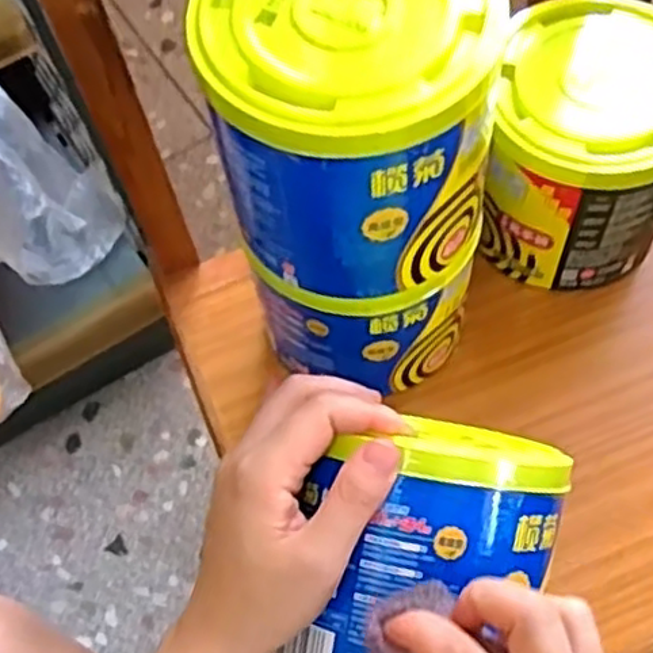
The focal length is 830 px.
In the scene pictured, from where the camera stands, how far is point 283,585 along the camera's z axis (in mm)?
318

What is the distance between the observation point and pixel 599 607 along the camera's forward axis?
456 mm

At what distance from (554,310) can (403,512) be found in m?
0.278

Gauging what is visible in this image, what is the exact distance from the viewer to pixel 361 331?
47.1cm

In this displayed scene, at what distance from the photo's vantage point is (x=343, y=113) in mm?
353

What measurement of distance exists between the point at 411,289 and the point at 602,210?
0.139 m

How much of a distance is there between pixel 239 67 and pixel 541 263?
26.4 centimetres

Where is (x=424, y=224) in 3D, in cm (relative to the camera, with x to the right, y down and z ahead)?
(4.7, -4.5, 40.1)

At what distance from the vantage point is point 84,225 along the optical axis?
95.0 cm

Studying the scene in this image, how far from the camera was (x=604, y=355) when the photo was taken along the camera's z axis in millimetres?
544

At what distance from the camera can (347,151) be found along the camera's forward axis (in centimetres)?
35.7

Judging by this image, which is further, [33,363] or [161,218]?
[33,363]

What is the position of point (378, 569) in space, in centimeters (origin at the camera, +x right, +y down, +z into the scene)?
(2.2, 10.3, 33.4)

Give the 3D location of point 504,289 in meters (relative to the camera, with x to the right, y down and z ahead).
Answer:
(0.123, -0.022, 0.575)

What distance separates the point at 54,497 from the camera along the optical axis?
0.959 meters

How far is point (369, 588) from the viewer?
0.335 meters

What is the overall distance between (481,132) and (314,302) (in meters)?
0.123

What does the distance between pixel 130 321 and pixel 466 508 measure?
0.630 m

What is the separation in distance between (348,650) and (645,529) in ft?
0.769
